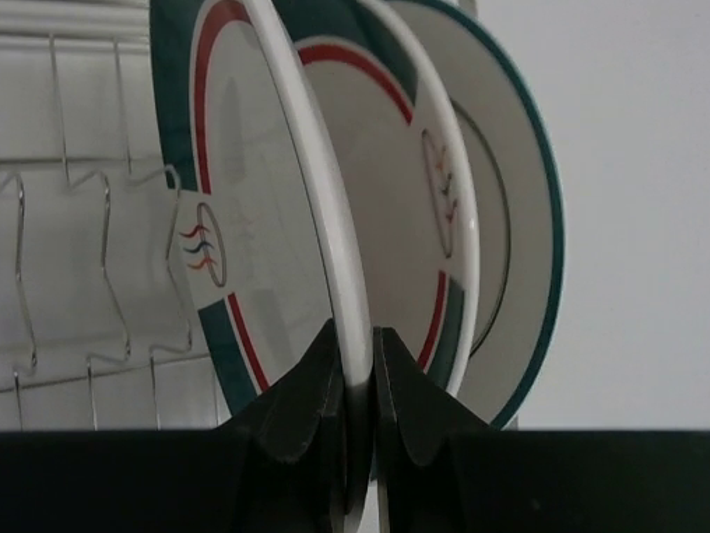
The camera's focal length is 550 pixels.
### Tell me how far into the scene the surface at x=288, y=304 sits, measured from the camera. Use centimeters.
20.8 centimeters.

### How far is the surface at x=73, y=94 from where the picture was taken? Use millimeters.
295 millimeters.

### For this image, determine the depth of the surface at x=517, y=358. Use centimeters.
17.9 centimeters.

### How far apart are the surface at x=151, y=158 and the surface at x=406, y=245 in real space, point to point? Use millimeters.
190 millimeters.

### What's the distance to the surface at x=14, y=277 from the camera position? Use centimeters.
28.5 centimeters.

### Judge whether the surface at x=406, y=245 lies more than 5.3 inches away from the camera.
Yes.

